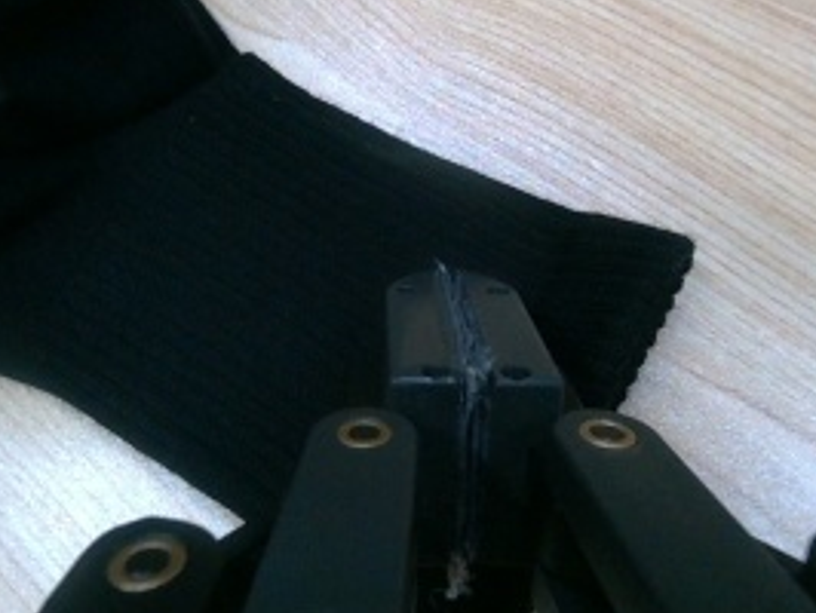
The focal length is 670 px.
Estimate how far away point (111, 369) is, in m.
0.104
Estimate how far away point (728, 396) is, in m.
0.110
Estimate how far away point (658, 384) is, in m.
0.107
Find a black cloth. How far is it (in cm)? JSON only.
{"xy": [176, 231], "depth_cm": 10.9}
